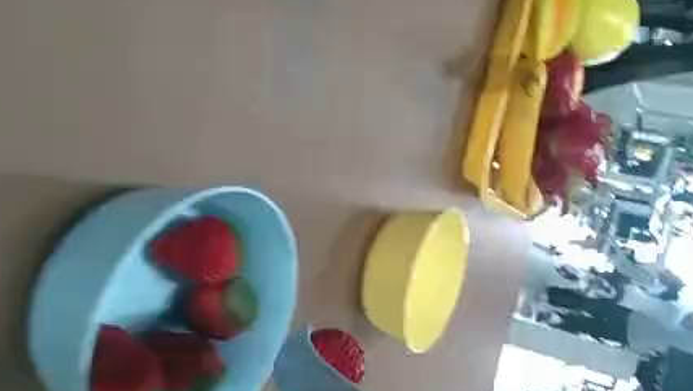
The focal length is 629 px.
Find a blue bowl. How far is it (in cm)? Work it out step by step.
Location: (157, 320)
Edge pixels: (25, 325), (291, 315)
Apparent span = √((291 - 25)² + (325 - 315)²) = 266 px
Real span ≈ 11.5 cm
Depth = focal length · real span / apparent span = 629 · 11.5 / 266 = 27.2 cm
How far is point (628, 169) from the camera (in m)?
5.772
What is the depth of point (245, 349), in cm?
30.5
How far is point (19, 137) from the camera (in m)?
0.217
